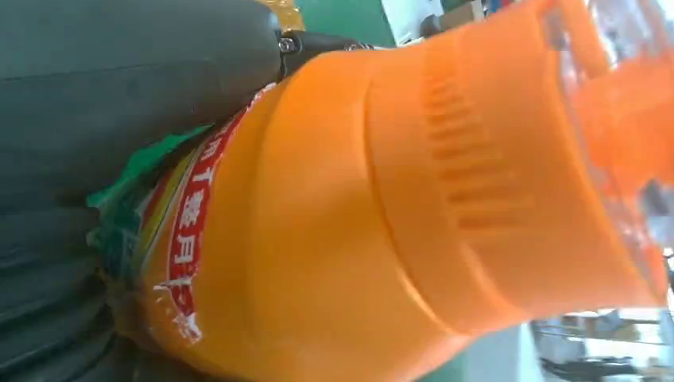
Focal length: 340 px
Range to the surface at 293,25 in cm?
42.8 cm
